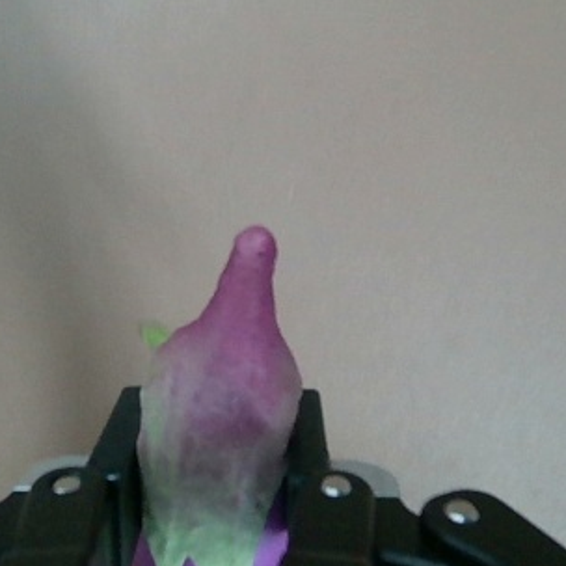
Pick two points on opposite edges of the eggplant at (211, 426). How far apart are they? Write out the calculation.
True span ≈ 2.8 cm
Opposite edges: (142, 421), (290, 432)
Apparent span = sqrt((290 - 142)^2 + (432 - 421)^2) = 148 px
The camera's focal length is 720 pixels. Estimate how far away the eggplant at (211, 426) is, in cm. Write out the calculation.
Depth = focal length * true span / apparent span = 720 * 2.8 / 148 = 13.6 cm
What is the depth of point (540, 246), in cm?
32.1
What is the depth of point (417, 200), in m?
0.32
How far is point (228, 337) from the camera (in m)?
0.13
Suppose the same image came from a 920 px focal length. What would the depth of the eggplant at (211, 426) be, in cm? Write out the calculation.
Depth = focal length * true span / apparent span = 920 * 2.8 / 148 = 17.4 cm
